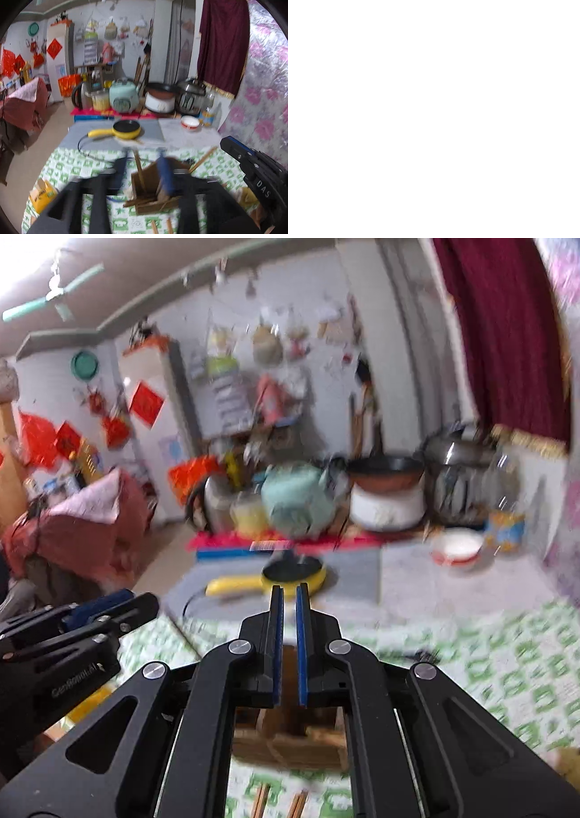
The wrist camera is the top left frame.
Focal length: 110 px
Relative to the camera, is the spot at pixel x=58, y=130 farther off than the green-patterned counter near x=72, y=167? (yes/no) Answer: yes
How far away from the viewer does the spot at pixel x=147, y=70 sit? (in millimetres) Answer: Estimated at 1983 millimetres.
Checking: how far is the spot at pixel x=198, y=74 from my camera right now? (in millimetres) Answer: I'd estimate 837 millimetres.
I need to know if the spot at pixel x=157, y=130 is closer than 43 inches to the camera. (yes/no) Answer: yes
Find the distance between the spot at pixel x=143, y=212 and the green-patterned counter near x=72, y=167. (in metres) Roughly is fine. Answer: That's roughly 0.33 metres.
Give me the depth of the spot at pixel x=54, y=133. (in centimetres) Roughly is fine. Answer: About 115 centimetres from the camera.
